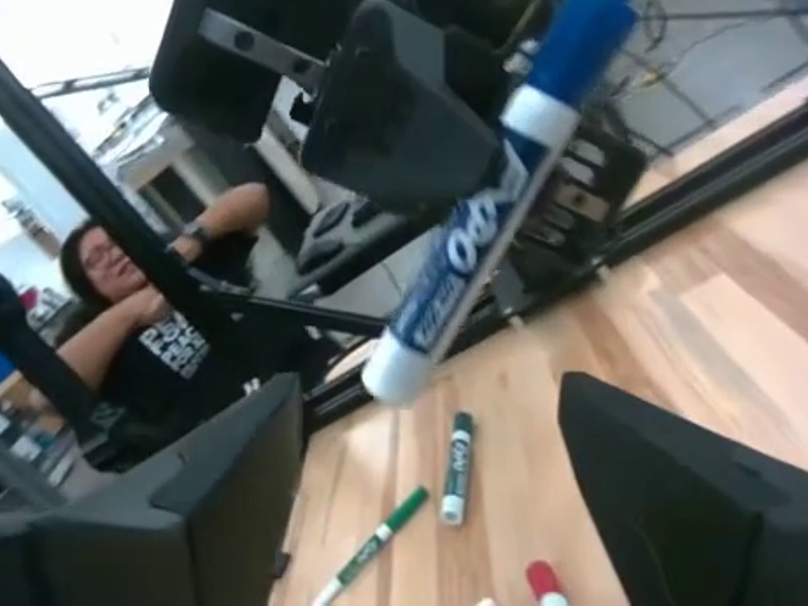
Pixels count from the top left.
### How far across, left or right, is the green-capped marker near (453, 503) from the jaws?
0.052 m right.

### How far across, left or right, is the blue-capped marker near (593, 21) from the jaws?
0.036 m right.

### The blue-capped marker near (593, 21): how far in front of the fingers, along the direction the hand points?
Approx. 0.038 m.

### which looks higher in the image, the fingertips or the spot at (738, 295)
The spot at (738, 295).

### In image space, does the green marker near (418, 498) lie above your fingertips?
No.

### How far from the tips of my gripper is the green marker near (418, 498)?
Approx. 0.431 m.

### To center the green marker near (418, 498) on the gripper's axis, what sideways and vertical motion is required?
0.027 m right and 0.293 m down.

